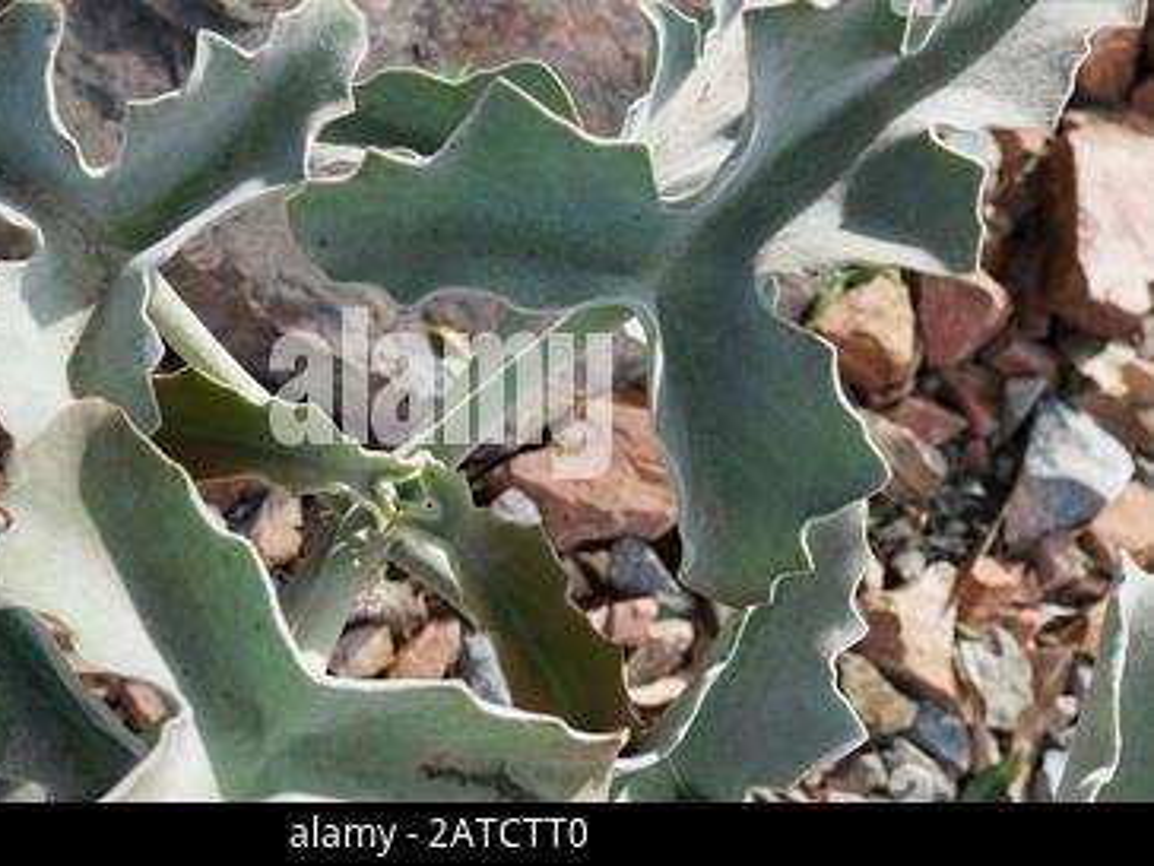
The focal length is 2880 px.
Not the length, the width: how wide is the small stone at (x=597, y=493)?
Approximately 3.5 cm
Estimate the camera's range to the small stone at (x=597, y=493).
Approximately 72.7 cm
